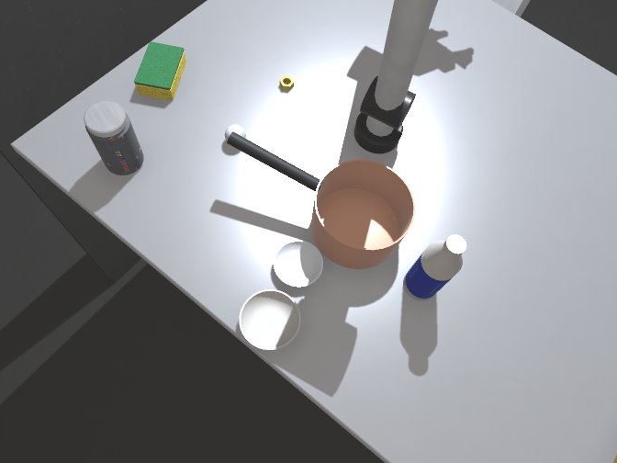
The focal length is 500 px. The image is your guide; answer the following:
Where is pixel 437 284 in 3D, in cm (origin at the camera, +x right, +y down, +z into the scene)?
(20.3, 8.3, 77.8)

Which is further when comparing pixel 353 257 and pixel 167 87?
pixel 167 87

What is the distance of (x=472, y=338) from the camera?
0.842 metres

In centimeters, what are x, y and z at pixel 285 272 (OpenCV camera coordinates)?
(-4.0, 7.1, 85.8)

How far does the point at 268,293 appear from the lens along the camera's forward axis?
82.6cm

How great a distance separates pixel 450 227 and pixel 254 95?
47.1cm

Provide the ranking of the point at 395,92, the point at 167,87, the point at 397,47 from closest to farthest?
the point at 397,47, the point at 395,92, the point at 167,87

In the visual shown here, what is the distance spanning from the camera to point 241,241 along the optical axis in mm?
880

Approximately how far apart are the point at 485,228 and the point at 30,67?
91.1 centimetres

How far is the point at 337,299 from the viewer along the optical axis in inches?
33.50

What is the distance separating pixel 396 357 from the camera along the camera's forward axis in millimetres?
817

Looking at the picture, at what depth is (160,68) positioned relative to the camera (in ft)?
3.196

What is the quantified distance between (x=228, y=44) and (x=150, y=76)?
0.196 meters

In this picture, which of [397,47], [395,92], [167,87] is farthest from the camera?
[167,87]

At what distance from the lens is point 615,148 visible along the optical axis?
1.039 meters

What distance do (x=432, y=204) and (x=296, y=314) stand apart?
0.344 metres

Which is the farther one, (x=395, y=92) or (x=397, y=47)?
(x=395, y=92)

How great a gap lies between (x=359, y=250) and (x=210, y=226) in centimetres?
27.5

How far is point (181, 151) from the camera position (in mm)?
946

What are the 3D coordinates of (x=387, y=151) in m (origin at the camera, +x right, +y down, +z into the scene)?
(0.155, -0.158, 0.974)

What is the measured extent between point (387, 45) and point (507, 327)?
51.2 cm

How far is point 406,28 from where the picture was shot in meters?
0.655

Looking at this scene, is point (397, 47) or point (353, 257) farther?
point (353, 257)
